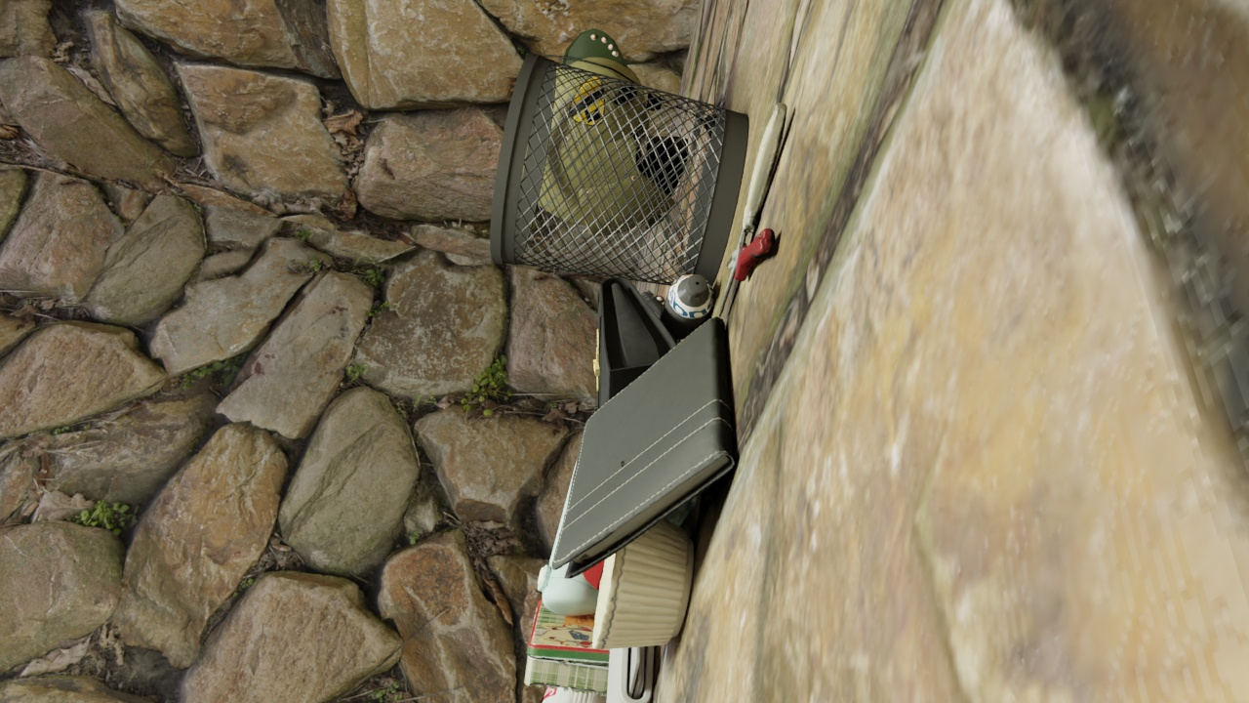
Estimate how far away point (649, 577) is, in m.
0.672
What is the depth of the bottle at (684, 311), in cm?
89.7
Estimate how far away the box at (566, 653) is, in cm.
99.5
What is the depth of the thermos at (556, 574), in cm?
105.2
